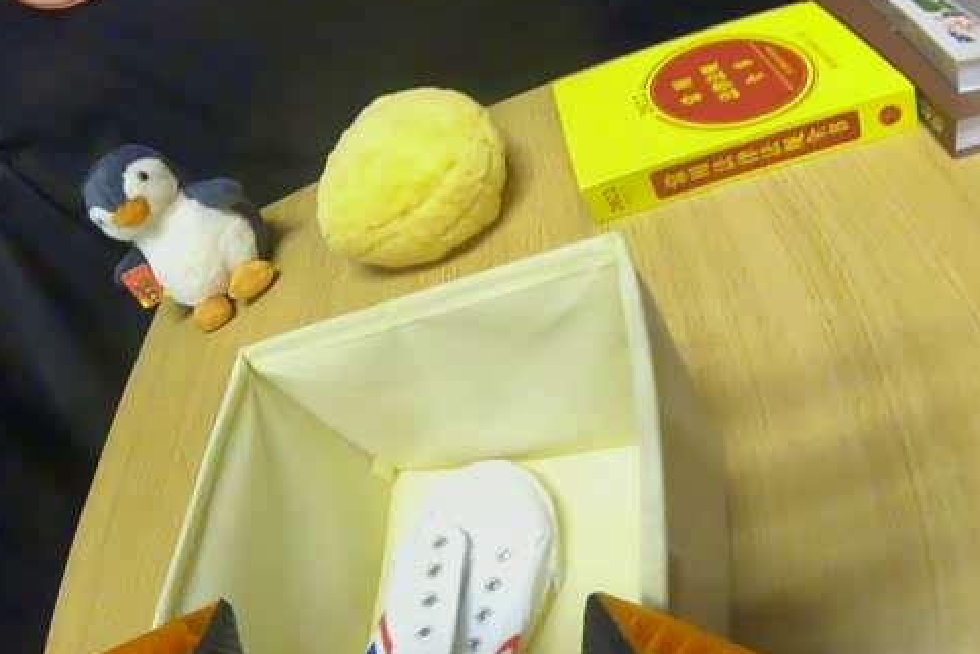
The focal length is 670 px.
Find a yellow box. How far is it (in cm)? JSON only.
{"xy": [756, 94], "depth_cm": 41.5}
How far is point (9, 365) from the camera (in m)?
0.983
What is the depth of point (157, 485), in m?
0.573
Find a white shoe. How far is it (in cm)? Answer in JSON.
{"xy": [475, 557], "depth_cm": 31.3}
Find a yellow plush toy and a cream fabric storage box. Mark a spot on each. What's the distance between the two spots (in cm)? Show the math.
Yellow plush toy: pixel (412, 186), depth ≈ 48.9 cm
Cream fabric storage box: pixel (512, 363), depth ≈ 29.0 cm
Gap in the image plane ≈ 15.0 cm
Depth gap = 48.9 − 29.0 = 19.9 cm
Distance = √(gap in the image plane² + depth gap²) = √(15.0² + 19.9²) = 24.9 cm
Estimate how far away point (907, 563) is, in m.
0.225
